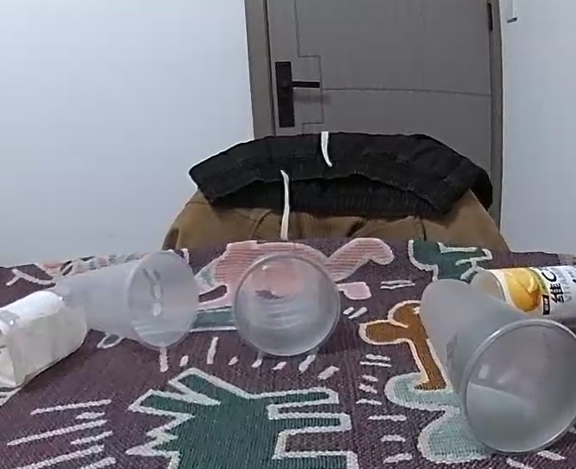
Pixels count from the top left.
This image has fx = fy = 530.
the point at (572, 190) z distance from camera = 135.7 cm
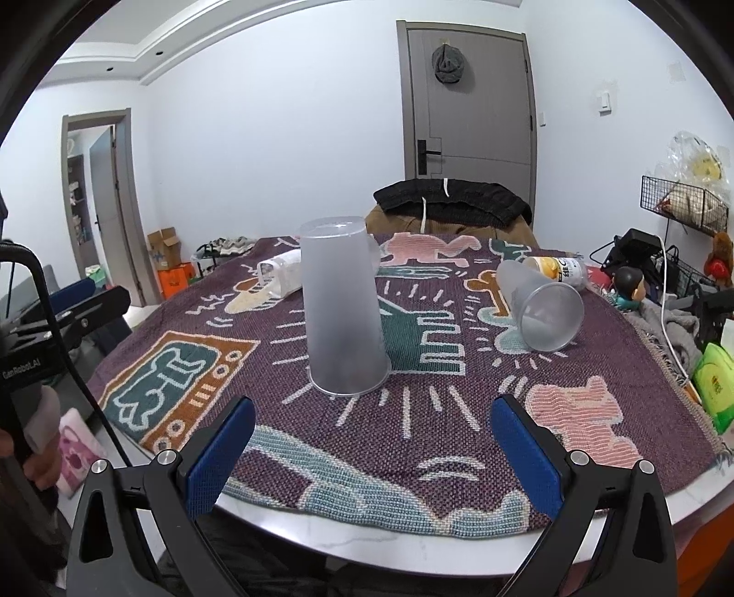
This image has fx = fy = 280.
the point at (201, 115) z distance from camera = 158.1 cm
